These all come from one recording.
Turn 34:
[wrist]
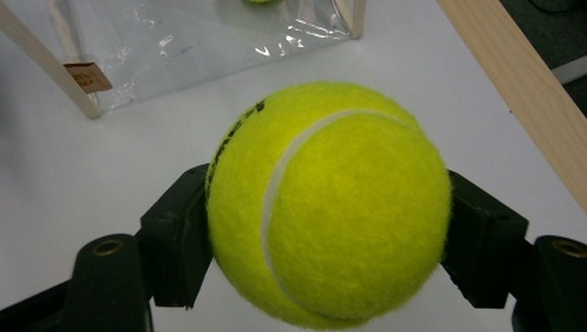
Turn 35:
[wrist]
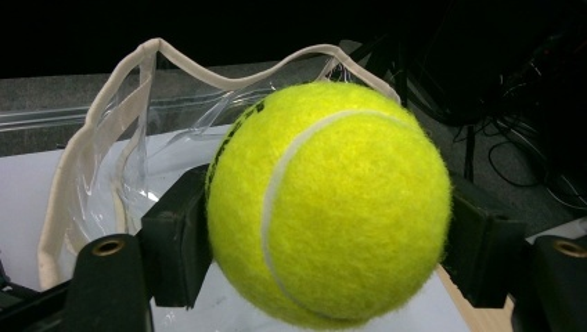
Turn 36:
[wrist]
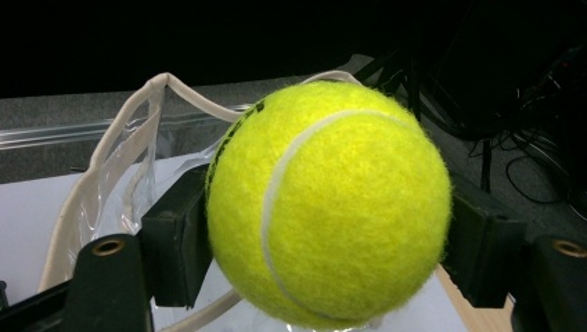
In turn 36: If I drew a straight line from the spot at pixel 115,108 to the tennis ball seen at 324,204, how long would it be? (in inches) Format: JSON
{"estimate_in": 56.9}

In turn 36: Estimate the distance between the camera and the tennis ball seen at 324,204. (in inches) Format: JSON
{"estimate_in": 2.3}

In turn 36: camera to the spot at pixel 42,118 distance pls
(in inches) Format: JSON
{"estimate_in": 46.4}

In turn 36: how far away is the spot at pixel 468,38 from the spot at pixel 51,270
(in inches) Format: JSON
{"estimate_in": 61.3}

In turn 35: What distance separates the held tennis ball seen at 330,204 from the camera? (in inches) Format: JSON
{"estimate_in": 2.3}

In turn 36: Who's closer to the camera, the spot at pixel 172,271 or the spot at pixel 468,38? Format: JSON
{"estimate": "spot at pixel 172,271"}

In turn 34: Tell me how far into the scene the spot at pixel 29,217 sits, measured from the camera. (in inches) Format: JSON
{"estimate_in": 8.5}

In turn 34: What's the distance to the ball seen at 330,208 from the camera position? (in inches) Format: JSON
{"estimate_in": 2.4}

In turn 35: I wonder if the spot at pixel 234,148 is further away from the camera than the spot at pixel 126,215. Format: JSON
{"estimate": false}

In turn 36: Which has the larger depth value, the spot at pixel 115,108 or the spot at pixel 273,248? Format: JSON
{"estimate": "spot at pixel 115,108"}

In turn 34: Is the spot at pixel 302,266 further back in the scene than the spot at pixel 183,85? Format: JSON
{"estimate": false}

